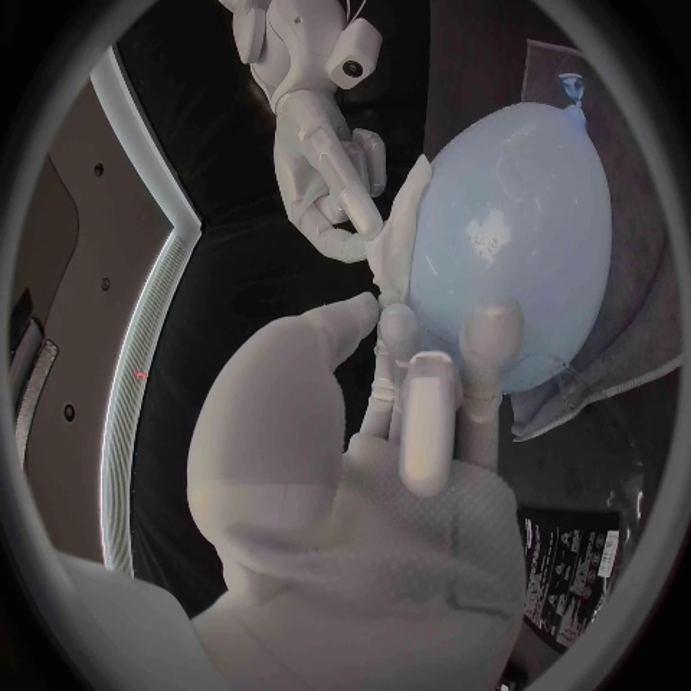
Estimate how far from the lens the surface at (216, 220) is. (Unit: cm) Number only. 125.0
